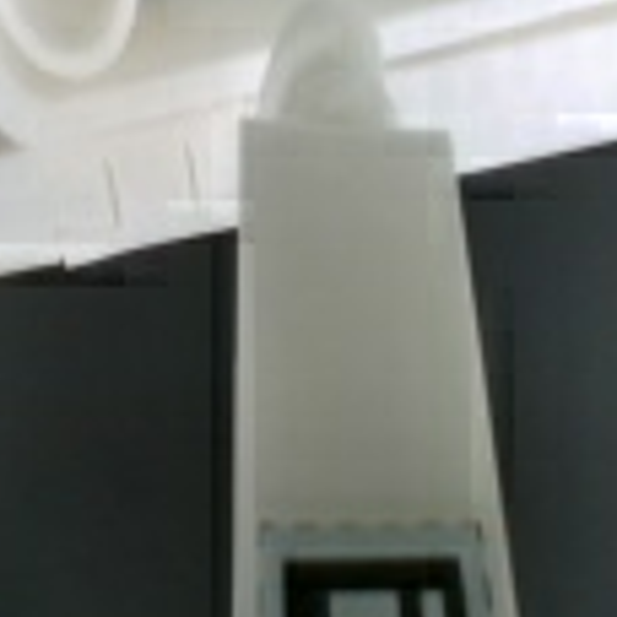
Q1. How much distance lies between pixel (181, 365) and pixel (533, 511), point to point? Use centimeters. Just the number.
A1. 13.2

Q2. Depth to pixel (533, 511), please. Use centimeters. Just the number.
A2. 31.1

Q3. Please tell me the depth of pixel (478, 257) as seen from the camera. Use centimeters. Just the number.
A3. 26.6

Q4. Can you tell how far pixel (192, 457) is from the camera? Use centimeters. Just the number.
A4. 29.3

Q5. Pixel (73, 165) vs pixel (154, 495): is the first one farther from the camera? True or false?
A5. False.

